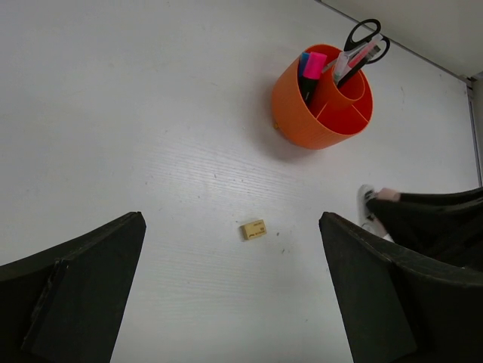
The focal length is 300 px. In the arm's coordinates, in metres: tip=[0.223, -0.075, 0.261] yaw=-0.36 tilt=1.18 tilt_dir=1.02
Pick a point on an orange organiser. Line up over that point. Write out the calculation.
Orange organiser: pixel (339, 113)
Going straight down, the gripper lands at: (157, 245)
Gap right in the image ~ 0.252 m
Gap up in the image ~ 0.200 m
Image right, in the arm's axes = (cos(yaw), sin(yaw)) = (cos(-0.36), sin(-0.36)) = (0.936, -0.352)
Image up, in the arm's axes = (-sin(yaw), cos(yaw)) = (0.352, 0.936)
Move = gap right * image right + gap up * image up = 0.252 * (0.936, -0.352) + 0.200 * (0.352, 0.936) = (0.306, 0.098) m
Goal = tip + move = (0.223, -0.075) + (0.306, 0.098) = (0.529, 0.023) m
Length of the move = sqrt(0.306**2 + 0.098**2) = 0.321 m
Lined up to begin with (within 0.02 m)? 0.321 >= 0.02, so no
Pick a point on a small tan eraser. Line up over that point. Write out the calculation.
Small tan eraser: pixel (253, 230)
Going straight down, the gripper lands at: (157, 245)
Gap right in the image ~ 0.131 m
Gap up in the image ~ 0.023 m
Image right, in the arm's axes = (cos(yaw), sin(yaw)) = (cos(-0.36), sin(-0.36)) = (0.936, -0.352)
Image up, in the arm's axes = (-sin(yaw), cos(yaw)) = (0.352, 0.936)
Move = gap right * image right + gap up * image up = 0.131 * (0.936, -0.352) + 0.023 * (0.352, 0.936) = (0.131, -0.025) m
Goal = tip + move = (0.223, -0.075) + (0.131, -0.025) = (0.354, -0.100) m
Length of the move = sqrt(0.131**2 + (-0.025)**2) = 0.133 m
Lined up to begin with (within 0.02 m)? 0.133 >= 0.02, so no
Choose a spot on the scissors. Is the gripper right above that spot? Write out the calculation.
Scissors: pixel (351, 44)
Going straight down, the gripper lands at: (157, 245)
Gap right in the image ~ 0.259 m
Gap up in the image ~ 0.305 m
Image right, in the arm's axes = (cos(yaw), sin(yaw)) = (cos(-0.36), sin(-0.36)) = (0.936, -0.352)
Image up, in the arm's axes = (-sin(yaw), cos(yaw)) = (0.352, 0.936)
Move = gap right * image right + gap up * image up = 0.259 * (0.936, -0.352) + 0.305 * (0.352, 0.936) = (0.350, 0.194) m
Goal = tip + move = (0.223, -0.075) + (0.350, 0.194) = (0.573, 0.119) m
Length of the move = sqrt(0.350**2 + 0.194**2) = 0.400 m
Lined up (within 0.02 m)? 0.400 >= 0.02, so no
